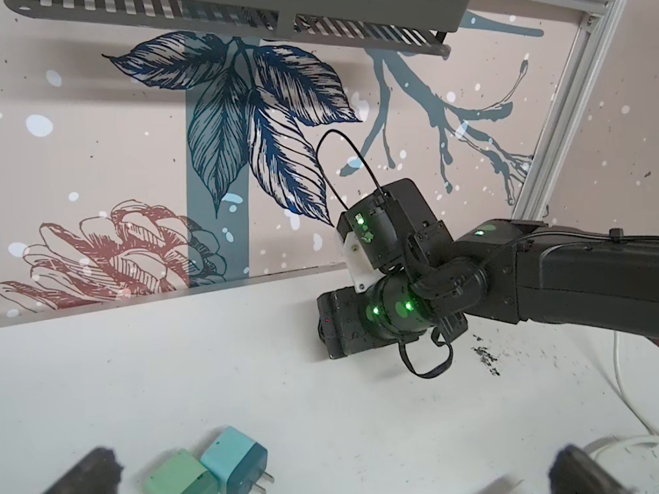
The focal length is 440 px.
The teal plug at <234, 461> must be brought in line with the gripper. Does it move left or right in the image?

right

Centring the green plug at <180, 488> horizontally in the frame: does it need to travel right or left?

right

